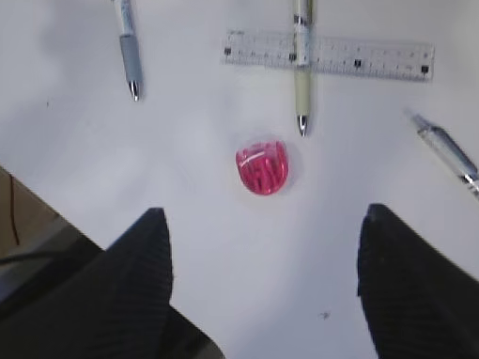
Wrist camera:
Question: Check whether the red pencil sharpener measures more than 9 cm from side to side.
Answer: No.

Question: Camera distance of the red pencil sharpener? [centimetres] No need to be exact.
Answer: 35 cm.

